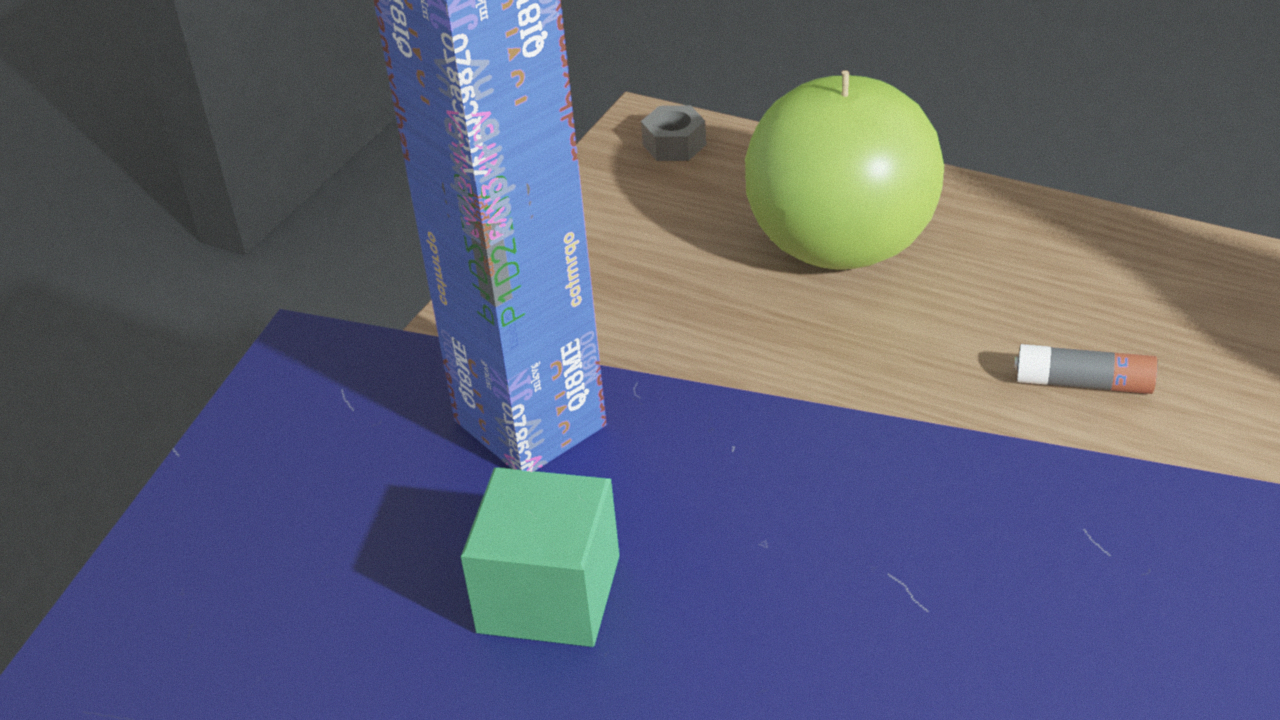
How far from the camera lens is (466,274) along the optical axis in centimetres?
54.9

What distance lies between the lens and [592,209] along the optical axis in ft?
2.37

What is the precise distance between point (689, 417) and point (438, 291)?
109 mm

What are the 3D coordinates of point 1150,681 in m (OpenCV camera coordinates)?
(0.160, 0.101, 0.513)

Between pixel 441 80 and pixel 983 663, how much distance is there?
0.25 metres

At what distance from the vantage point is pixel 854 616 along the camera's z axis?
1.771 feet

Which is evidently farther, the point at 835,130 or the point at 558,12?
the point at 835,130

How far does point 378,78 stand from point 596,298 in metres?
1.42

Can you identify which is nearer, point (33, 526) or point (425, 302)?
point (33, 526)

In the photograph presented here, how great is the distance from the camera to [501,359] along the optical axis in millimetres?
561

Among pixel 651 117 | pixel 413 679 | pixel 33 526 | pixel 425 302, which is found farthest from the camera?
pixel 425 302

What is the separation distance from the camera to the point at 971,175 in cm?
72.4

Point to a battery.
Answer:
(1086,369)

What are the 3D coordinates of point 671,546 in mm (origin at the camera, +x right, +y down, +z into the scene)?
(11, 65, 568)

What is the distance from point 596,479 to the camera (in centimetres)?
53.9

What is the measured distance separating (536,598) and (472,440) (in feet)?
0.35

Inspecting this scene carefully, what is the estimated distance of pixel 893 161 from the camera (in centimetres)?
63.1

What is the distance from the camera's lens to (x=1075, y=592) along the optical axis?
54.1cm
